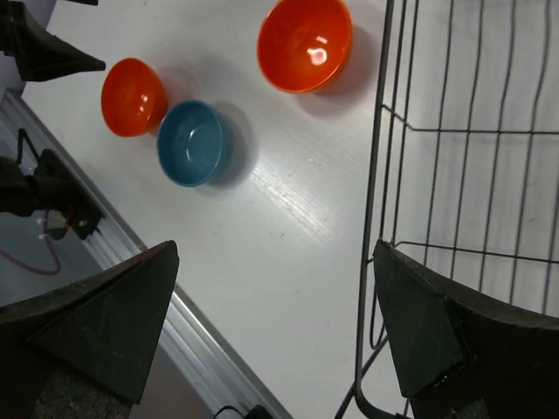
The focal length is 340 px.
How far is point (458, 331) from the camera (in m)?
0.074
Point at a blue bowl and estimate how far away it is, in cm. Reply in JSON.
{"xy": [193, 143], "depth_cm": 50.3}
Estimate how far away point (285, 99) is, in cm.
44.2
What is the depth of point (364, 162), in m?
0.399
